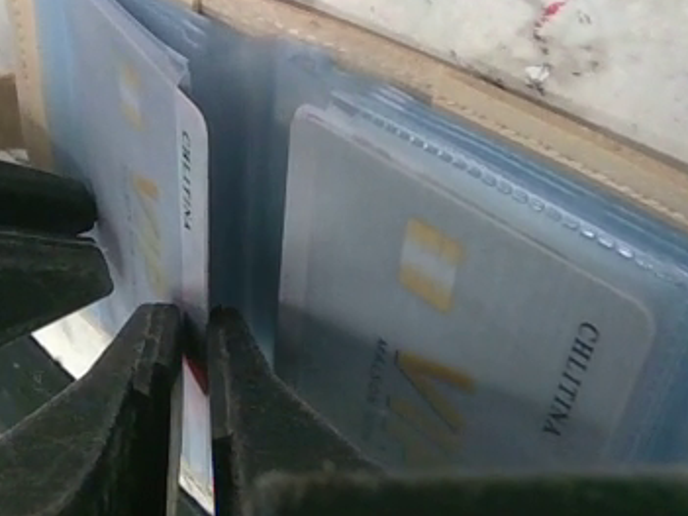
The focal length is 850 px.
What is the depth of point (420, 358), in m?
0.118
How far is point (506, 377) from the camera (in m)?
0.107
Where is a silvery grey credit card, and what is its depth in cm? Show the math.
Position in the image: (465, 348)
Edge pixels: (284, 235), (606, 442)
Size in the image = sqrt((606 - 284)**2 + (442 - 235)**2) = 383 px
Actual size ~ 5.2 cm
Distance = focal length * actual size / size in the image = 850 * 5.2 / 383 = 11.5 cm
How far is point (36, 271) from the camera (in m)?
0.158
